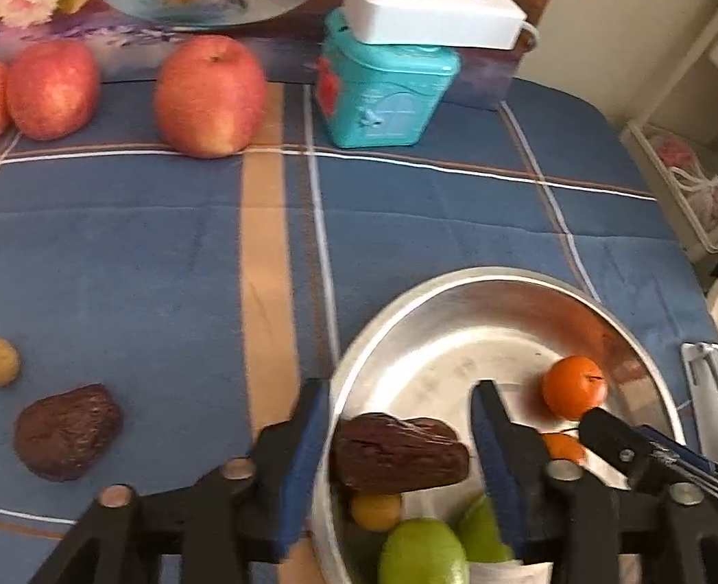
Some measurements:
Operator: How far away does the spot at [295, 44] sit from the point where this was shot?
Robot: It's 27.9 centimeters away.
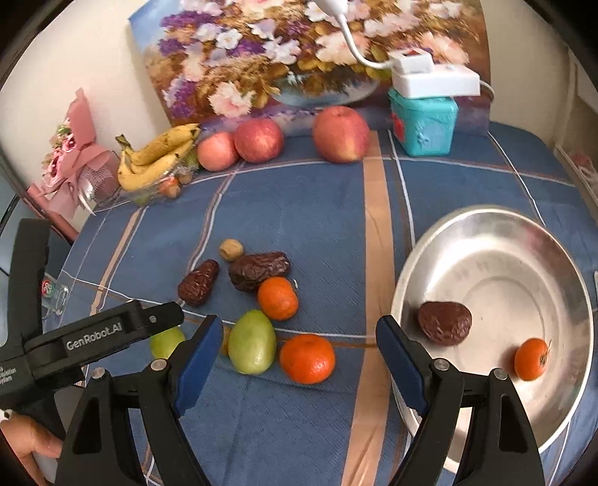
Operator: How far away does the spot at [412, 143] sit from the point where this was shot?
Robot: It's 23.7 centimeters away.
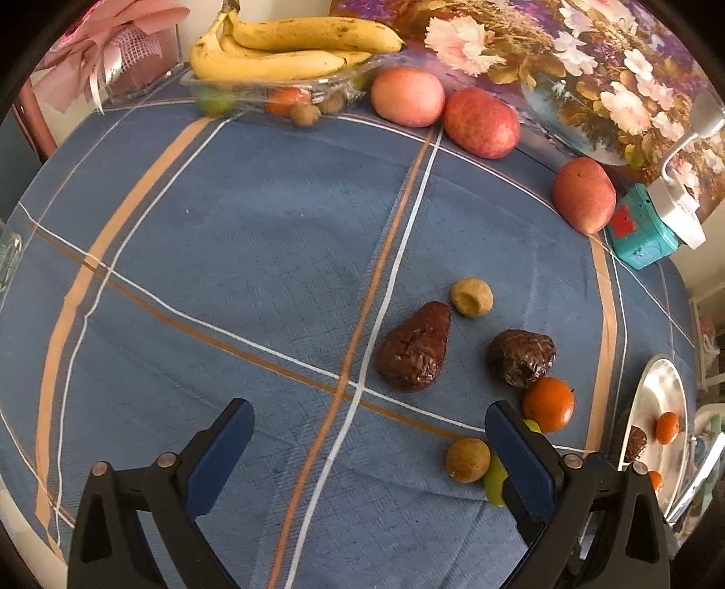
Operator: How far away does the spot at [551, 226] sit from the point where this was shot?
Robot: It's 20.3 centimeters away.
